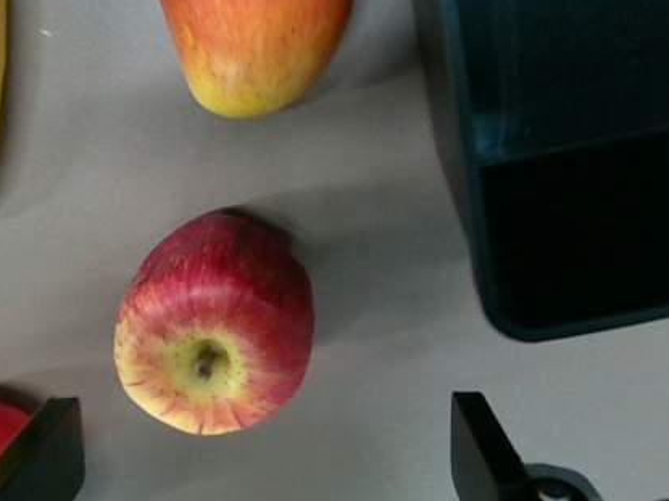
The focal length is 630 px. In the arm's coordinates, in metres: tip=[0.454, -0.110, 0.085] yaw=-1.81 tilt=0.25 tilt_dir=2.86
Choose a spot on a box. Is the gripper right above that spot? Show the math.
Box: pixel (627, 20)
Going straight down, the gripper lands at: (277, 337)
Error right in the image ≈ 0.124 m
Error up in the image ≈ 0.090 m
Image right, in the arm's axes = (cos(yaw), sin(yaw)) = (cos(-1.81), sin(-1.81)) = (-0.237, -0.972)
Image up, in the arm's axes = (-sin(yaw), cos(yaw)) = (0.972, -0.237)
Move = error right × image right + error up × image up = 0.124 × (-0.237, -0.972) + 0.090 × (0.972, -0.237) = (0.058, -0.142) m
New position = tip + move = (0.454, -0.110) + (0.058, -0.142) = (0.512, -0.252) m
Length of the move = √(0.058² + (-0.142)²) = 0.153 m
Lined up (within 0.02 m)? 0.153 ≥ 0.02, so no
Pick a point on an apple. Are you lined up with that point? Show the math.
Apple: pixel (215, 324)
Going straight down, the gripper lands at: (277, 337)
Error right in the image ≈ -0.020 m
Error up in the image ≈ 0.005 m
Image right, in the arm's axes = (cos(yaw), sin(yaw)) = (cos(-1.81), sin(-1.81)) = (-0.237, -0.972)
Image up, in the arm's axes = (-sin(yaw), cos(yaw)) = (0.972, -0.237)
Move = error right × image right + error up × image up = -0.020 × (-0.237, -0.972) + 0.005 × (0.972, -0.237) = (0.010, 0.018) m
New position = tip + move = (0.454, -0.110) + (0.010, 0.018) = (0.464, -0.092) m
Length of the move = √(0.010² + 0.018²) = 0.021 m
Lined up (within 0.02 m)? 0.021 ≥ 0.02, so no
